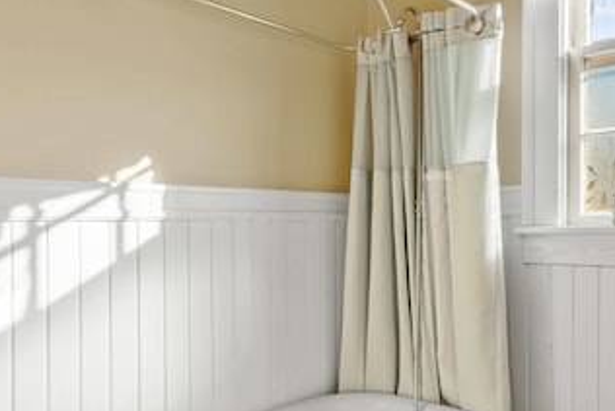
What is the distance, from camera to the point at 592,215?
6.12ft

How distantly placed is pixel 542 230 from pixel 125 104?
132 centimetres

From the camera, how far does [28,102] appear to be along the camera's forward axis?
1647mm

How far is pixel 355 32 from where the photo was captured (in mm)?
2430

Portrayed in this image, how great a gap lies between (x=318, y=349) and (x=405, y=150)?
0.80m

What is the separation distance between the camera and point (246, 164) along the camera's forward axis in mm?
2078

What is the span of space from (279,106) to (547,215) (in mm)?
1005

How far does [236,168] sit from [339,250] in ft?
1.77

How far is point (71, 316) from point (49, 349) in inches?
3.8

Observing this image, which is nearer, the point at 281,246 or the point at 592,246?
the point at 592,246

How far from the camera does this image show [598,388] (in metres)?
1.73

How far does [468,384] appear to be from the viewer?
6.14 ft

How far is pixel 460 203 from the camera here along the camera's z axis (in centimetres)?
191

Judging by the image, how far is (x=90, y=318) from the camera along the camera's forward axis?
67.5 inches

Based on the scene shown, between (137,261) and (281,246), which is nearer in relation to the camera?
(137,261)

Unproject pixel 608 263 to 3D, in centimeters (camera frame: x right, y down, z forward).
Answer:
(91, 18, 171)

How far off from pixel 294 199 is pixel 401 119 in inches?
18.7

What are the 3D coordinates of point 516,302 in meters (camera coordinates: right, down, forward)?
(0.71, 0.33, 1.94)

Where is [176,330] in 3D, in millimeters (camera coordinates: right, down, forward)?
(-390, 381, 1877)

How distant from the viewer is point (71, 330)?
168cm

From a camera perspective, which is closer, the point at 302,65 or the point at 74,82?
the point at 74,82
